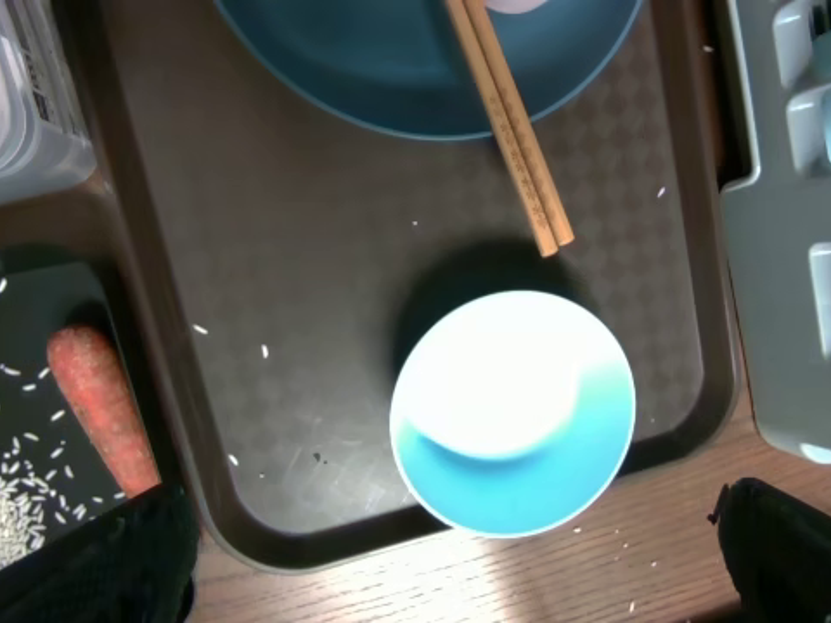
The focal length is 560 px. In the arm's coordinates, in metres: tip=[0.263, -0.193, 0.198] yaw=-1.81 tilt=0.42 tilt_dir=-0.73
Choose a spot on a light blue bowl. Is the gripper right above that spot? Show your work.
Light blue bowl: at (511, 495)
Going straight down, the gripper lands at: (369, 342)
Offset right in the image ≈ 0.072 m
Offset up in the image ≈ -0.078 m
Image right, in the arm's axes = (cos(yaw), sin(yaw)) = (cos(-1.81), sin(-1.81)) = (-0.237, -0.972)
Image up, in the arm's axes = (-sin(yaw), cos(yaw)) = (0.972, -0.237)
Move = offset right · image right + offset up · image up = 0.072 · (-0.237, -0.972) + (-0.078) · (0.972, -0.237) = (-0.093, -0.051) m
New position = tip + move = (0.263, -0.193) + (-0.093, -0.051) = (0.170, -0.244) m
Distance to move = √((-0.093)² + (-0.051)²) = 0.106 m
Lined up (within 0.02 m)? 0.106 ≥ 0.02, so no
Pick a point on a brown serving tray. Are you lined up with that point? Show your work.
Brown serving tray: at (315, 231)
Going straight down, the gripper lands at: (369, 342)
Offset right in the image ≈ -0.027 m
Offset up in the image ≈ 0.057 m
Image right, in the arm's axes = (cos(yaw), sin(yaw)) = (cos(-1.81), sin(-1.81)) = (-0.237, -0.972)
Image up, in the arm's axes = (-sin(yaw), cos(yaw)) = (0.972, -0.237)
Move = offset right · image right + offset up · image up = -0.027 · (-0.237, -0.972) + 0.057 · (0.972, -0.237) = (0.062, 0.013) m
New position = tip + move = (0.263, -0.193) + (0.062, 0.013) = (0.325, -0.180) m
Distance to move = √(0.062² + 0.013²) = 0.063 m
Lined up (within 0.02 m)? 0.063 ≥ 0.02, so no
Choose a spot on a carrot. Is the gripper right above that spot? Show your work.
Carrot: at (85, 362)
Going straight down, the gripper lands at: (369, 342)
Offset right in the image ≈ -0.127 m
Offset up in the image ≈ -0.004 m
Image right, in the arm's axes = (cos(yaw), sin(yaw)) = (cos(-1.81), sin(-1.81)) = (-0.237, -0.972)
Image up, in the arm's axes = (-sin(yaw), cos(yaw)) = (0.972, -0.237)
Move = offset right · image right + offset up · image up = -0.127 · (-0.237, -0.972) + (-0.004) · (0.972, -0.237) = (0.026, 0.124) m
New position = tip + move = (0.263, -0.193) + (0.026, 0.124) = (0.289, -0.069) m
Distance to move = √(0.026² + 0.124²) = 0.127 m
Lined up (within 0.02 m)? 0.127 ≥ 0.02, so no
